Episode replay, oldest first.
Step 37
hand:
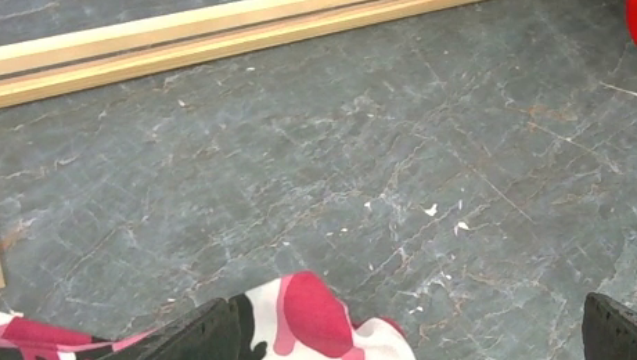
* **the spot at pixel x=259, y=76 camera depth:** 48.1 centimeters
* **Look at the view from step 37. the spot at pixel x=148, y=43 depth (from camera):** 45.3 centimeters
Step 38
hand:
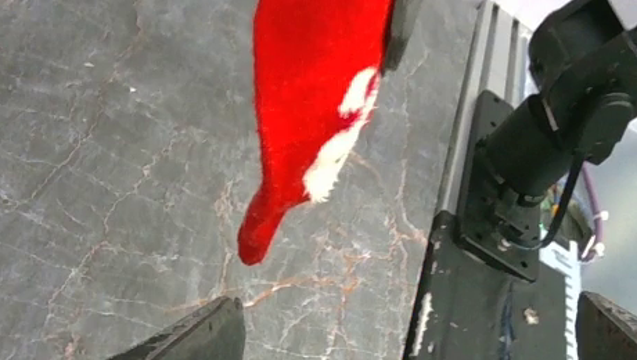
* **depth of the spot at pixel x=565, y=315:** 39.5 centimeters
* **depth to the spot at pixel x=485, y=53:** 60.2 centimeters
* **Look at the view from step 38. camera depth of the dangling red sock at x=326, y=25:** 13.5 centimeters
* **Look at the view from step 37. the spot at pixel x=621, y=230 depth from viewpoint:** 42.3 centimeters
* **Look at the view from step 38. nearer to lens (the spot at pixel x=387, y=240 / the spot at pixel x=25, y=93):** the spot at pixel x=25, y=93
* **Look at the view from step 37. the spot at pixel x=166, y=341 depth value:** 11.5 centimeters
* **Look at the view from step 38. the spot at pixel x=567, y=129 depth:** 38.3 centimeters
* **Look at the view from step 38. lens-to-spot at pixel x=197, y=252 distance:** 30.1 centimeters
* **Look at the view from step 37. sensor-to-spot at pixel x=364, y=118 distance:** 46.6 centimeters
